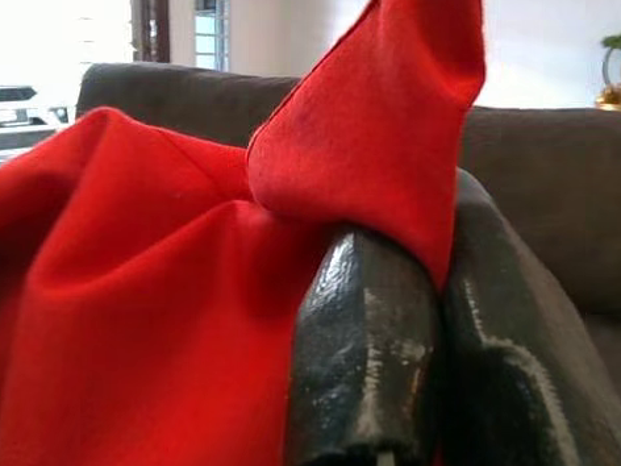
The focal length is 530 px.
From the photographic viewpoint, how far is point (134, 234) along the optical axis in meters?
0.105

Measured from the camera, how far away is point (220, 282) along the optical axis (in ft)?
0.307

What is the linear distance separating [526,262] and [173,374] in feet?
0.184

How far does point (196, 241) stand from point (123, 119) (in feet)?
0.135

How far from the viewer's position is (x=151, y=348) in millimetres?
87

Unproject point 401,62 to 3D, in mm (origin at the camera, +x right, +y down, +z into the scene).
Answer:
(11, -21, 65)

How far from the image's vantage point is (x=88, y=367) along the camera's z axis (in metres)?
0.084

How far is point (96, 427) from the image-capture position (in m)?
0.082

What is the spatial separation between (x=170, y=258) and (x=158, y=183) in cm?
2.6

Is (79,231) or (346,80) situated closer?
(346,80)

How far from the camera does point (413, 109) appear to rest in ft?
0.212

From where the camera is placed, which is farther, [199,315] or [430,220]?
[199,315]

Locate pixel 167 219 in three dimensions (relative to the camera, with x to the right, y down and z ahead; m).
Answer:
(-0.029, -0.003, 0.110)

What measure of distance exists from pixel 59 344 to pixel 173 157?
49 millimetres

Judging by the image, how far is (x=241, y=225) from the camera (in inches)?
3.80

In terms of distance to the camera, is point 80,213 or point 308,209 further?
point 80,213

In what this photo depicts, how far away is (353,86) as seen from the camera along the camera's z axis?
70 mm

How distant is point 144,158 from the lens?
11.5 centimetres

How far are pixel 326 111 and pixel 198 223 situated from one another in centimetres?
3.8

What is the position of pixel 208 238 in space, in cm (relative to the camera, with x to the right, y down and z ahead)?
(-1.8, 0.1, 9.7)
